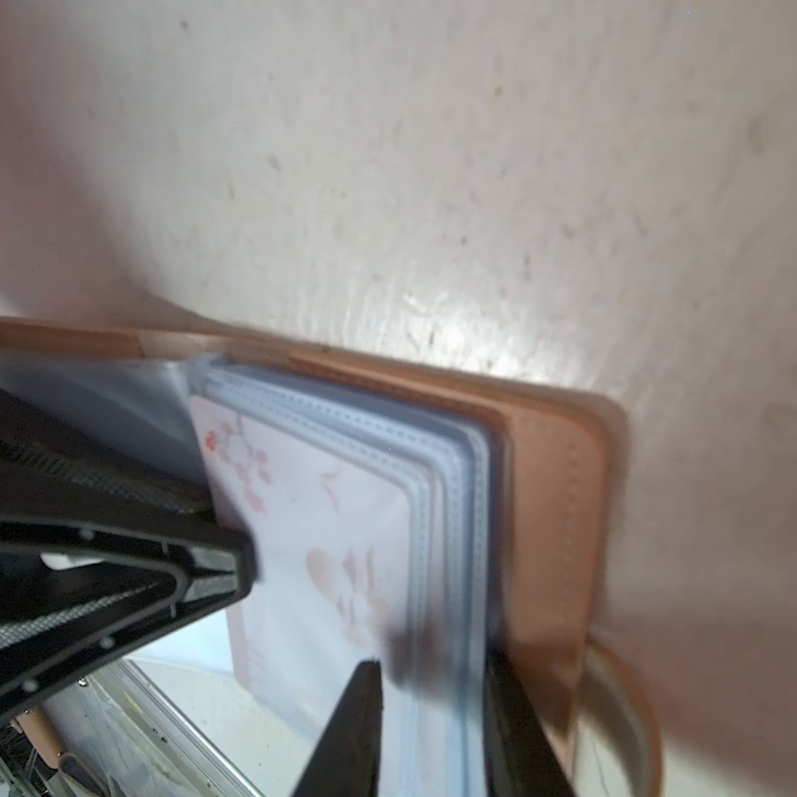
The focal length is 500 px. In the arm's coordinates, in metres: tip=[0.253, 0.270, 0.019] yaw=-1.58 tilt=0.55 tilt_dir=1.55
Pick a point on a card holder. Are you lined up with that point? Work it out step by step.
Card holder: at (548, 498)
Going straight down, the gripper lands at: (447, 673)
Gap right in the picture ~ 0.015 m
Gap up in the picture ~ 0.041 m
Picture right, in the arm's axes = (cos(yaw), sin(yaw)) = (cos(-1.58), sin(-1.58)) = (-0.009, -1.000)
Picture up, in the arm's axes = (-sin(yaw), cos(yaw)) = (1.000, -0.009)
Move = gap right * picture right + gap up * picture up = 0.015 * (-0.009, -1.000) + 0.041 * (1.000, -0.009) = (0.041, -0.015) m
Target = tip + move = (0.253, 0.270) + (0.041, -0.015) = (0.294, 0.255) m
Length of the move = sqrt(0.041**2 + (-0.015)**2) = 0.044 m
Lined up (within 0.02 m)? 0.044 >= 0.02, so no
